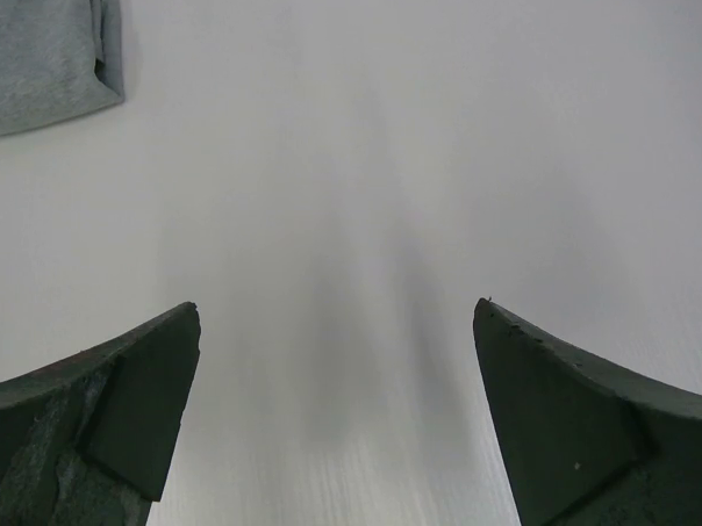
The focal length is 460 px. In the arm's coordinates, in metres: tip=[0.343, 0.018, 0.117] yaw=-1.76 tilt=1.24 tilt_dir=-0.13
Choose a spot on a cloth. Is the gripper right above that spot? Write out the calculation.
Cloth: pixel (49, 21)
Spot straight below the gripper: (374, 354)
Gap right in the image: about -0.219 m
Gap up in the image: about 0.229 m
Image right, in the arm's axes = (cos(yaw), sin(yaw)) = (cos(-1.76), sin(-1.76)) = (-0.188, -0.982)
Image up, in the arm's axes = (-sin(yaw), cos(yaw)) = (0.982, -0.188)
Move = gap right * image right + gap up * image up = -0.219 * (-0.188, -0.982) + 0.229 * (0.982, -0.188) = (0.266, 0.172) m
Goal = tip + move = (0.343, 0.018) + (0.266, 0.172) = (0.609, 0.190) m
Distance to move = sqrt(0.266^2 + 0.172^2) = 0.317 m
Lined up (within 0.02 m)? 0.317 >= 0.02, so no
